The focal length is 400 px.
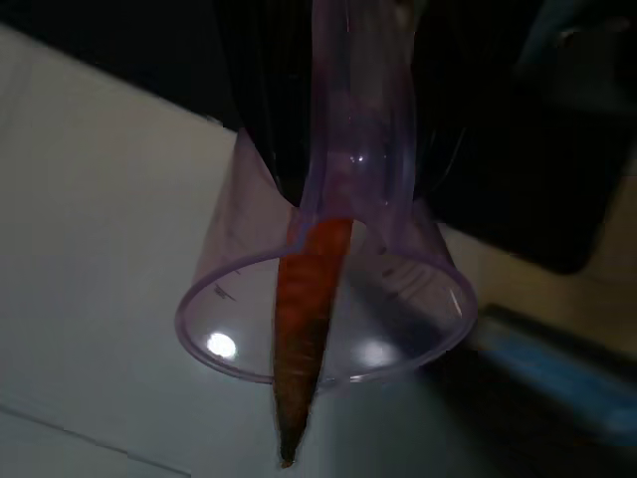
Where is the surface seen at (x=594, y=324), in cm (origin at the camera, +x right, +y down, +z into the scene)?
(55.5, 15.4, 79.0)

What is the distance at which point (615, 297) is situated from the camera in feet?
2.588

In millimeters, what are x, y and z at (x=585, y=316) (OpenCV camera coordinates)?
(535, 138, 787)

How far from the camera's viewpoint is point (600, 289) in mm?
786

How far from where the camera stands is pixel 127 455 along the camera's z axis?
649 millimetres

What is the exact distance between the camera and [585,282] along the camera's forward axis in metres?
0.782

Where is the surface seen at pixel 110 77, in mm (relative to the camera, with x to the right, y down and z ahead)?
(-319, -262, 607)

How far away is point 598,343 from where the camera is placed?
79.2cm

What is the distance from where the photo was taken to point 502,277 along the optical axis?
76.1cm

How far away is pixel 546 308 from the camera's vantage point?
2.554ft

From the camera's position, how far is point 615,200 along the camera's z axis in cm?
77.0

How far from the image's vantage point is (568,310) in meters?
0.783
